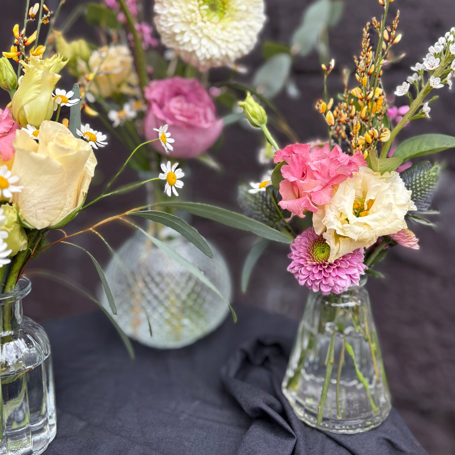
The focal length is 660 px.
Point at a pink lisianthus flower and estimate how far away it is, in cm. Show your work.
Pixel: (313, 174)
Opposite edges: (280, 194), (359, 152)
Apparent size = √((359 - 280)² + (194 - 152)²) = 89 px
Physical size ≈ 6.1 cm
Distance from the camera = focal length · physical size / apparent size = 660 · 6.1 / 89 = 45.2 cm
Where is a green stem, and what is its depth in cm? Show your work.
Pixel: (328, 369)
Opposite edges: (319, 424), (339, 306)
Apparent size = √((339 - 319)² + (424 - 306)²) = 120 px
Physical size ≈ 9.4 cm
Distance from the camera = focal length · physical size / apparent size = 660 · 9.4 / 120 = 51.7 cm
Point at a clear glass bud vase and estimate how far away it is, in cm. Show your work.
Pixel: (337, 366)
Opposite edges: (335, 295), (340, 432)
Apparent size = √((340 - 335)² + (432 - 295)²) = 137 px
Physical size ≈ 11.1 cm
Distance from the camera = focal length · physical size / apparent size = 660 · 11.1 / 137 = 53.5 cm
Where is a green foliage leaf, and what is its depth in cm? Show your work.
Pixel: (229, 219)
Opposite edges: (154, 204), (291, 241)
Apparent size = √((291 - 154)² + (241 - 204)²) = 142 px
Physical size ≈ 10.1 cm
Distance from the camera = focal length · physical size / apparent size = 660 · 10.1 / 142 = 46.9 cm
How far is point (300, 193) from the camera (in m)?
0.457
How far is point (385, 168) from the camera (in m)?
0.457
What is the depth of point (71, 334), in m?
0.677
